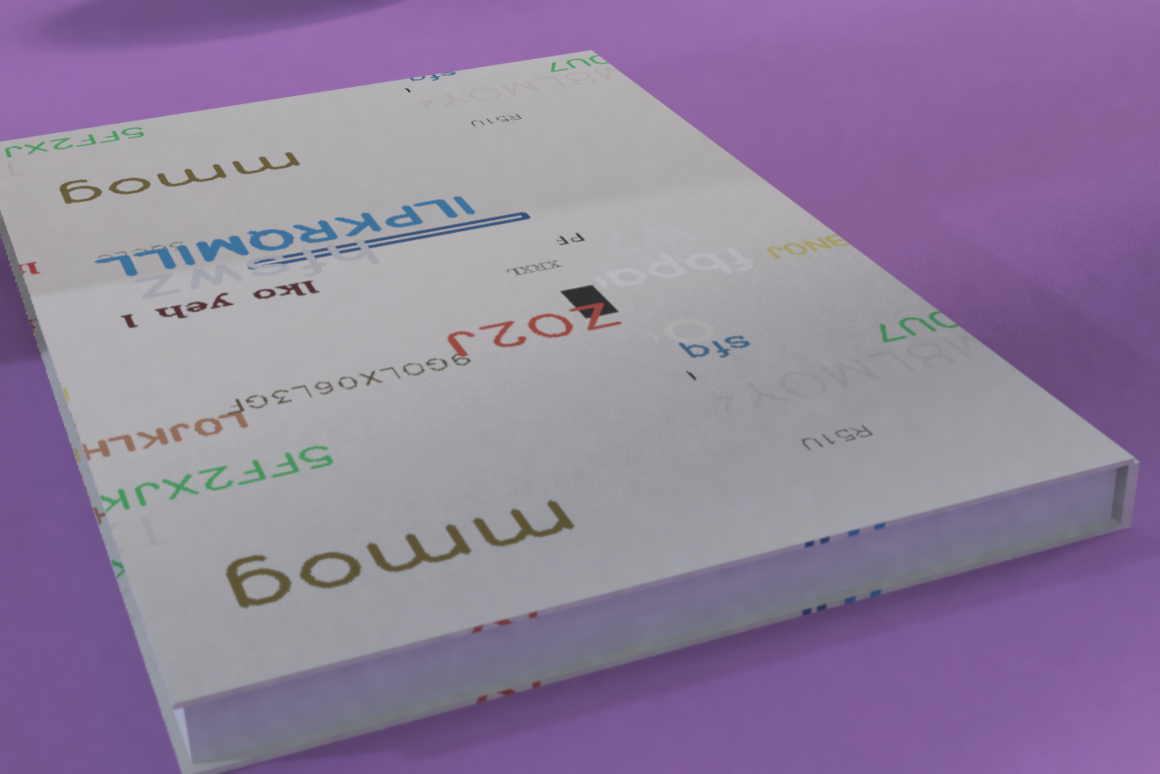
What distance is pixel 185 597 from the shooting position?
265 mm

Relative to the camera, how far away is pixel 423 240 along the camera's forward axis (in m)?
0.372

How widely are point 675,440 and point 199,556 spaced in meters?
0.077

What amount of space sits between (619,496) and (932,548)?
4.9cm

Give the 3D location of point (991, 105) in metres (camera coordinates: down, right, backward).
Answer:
(-0.070, 0.103, -0.468)

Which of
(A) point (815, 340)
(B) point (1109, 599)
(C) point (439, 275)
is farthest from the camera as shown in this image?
(C) point (439, 275)

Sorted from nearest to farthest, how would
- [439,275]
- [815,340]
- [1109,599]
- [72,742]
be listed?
[72,742]
[1109,599]
[815,340]
[439,275]

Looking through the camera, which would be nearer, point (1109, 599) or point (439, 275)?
point (1109, 599)

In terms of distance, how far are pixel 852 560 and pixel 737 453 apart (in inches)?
1.05

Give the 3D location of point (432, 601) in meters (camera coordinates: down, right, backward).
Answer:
(0.030, -0.021, -0.263)

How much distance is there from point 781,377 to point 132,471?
108 mm

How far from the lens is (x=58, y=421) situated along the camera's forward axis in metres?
0.337

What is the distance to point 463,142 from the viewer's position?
41.8 cm

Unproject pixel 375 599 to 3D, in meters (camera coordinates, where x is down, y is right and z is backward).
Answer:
(0.030, -0.029, -0.263)

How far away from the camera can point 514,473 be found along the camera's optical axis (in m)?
0.292

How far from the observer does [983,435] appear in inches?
11.77

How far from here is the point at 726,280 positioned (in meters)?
0.352

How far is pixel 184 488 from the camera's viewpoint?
0.955 ft

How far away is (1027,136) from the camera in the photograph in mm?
449

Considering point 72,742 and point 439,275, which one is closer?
point 72,742

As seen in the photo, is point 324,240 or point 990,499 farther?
point 324,240

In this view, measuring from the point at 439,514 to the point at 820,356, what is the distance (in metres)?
0.079

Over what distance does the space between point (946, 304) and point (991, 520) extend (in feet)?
0.294
